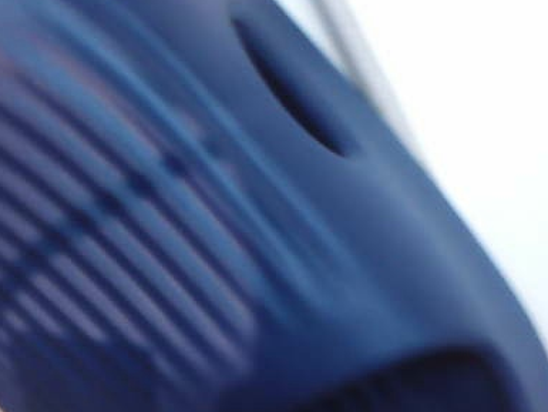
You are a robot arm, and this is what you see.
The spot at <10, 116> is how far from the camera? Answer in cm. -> about 9.9 cm
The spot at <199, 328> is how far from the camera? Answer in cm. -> about 10.7 cm
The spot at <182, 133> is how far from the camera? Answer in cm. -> about 10.1 cm
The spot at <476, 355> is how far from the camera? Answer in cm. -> about 11.8 cm
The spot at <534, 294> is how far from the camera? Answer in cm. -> about 14.6 cm
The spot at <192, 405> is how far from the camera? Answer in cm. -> about 11.1 cm
